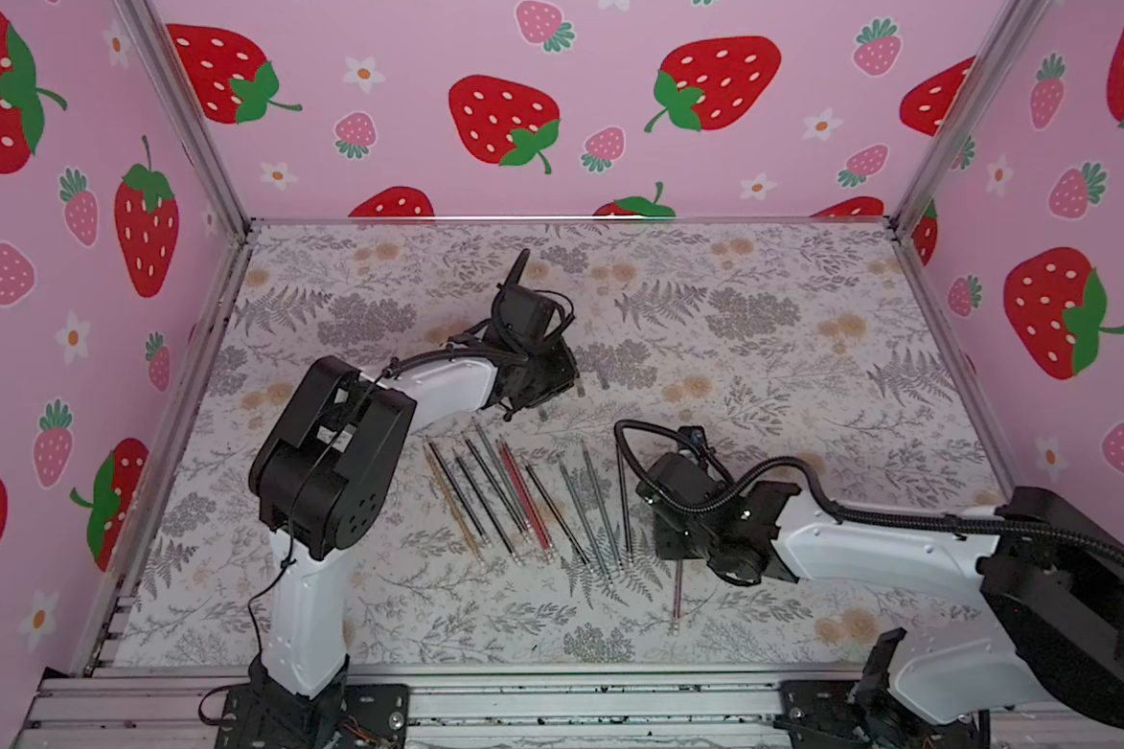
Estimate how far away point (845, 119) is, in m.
1.120
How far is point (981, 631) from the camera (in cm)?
55.2
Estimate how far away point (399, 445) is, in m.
0.554
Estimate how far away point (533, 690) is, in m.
0.785
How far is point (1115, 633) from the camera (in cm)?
44.3
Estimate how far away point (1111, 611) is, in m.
0.453
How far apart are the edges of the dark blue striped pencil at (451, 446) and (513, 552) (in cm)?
16.5
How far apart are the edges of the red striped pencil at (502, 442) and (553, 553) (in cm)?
16.3
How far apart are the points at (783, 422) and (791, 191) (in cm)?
45.0
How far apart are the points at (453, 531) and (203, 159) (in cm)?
71.5
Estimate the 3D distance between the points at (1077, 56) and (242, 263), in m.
1.274
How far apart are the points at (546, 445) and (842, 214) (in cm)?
71.4
